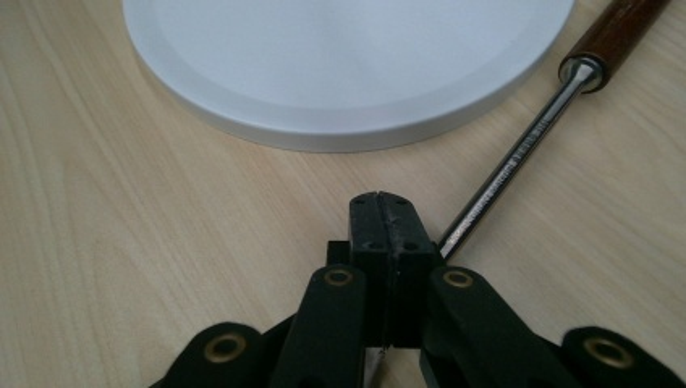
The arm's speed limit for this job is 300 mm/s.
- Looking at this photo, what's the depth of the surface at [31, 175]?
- 142 mm.
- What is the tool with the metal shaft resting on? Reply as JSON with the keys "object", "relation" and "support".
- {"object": "tool with a metal shaft", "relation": "on", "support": "light wood-grain surface"}
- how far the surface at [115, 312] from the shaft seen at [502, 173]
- 139 mm.
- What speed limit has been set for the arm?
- The arm's speed limit is 300 mm/s.
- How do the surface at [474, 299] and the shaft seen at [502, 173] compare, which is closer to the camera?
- The surface at [474, 299].
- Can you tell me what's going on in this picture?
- A black gripper with closed jaws is over a light wood-grain surface, with a round white object and a metal-shafted tool with a brown handle lying in front of it.
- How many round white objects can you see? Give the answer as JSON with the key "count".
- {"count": 1}
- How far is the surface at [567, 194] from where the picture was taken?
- 123 mm.
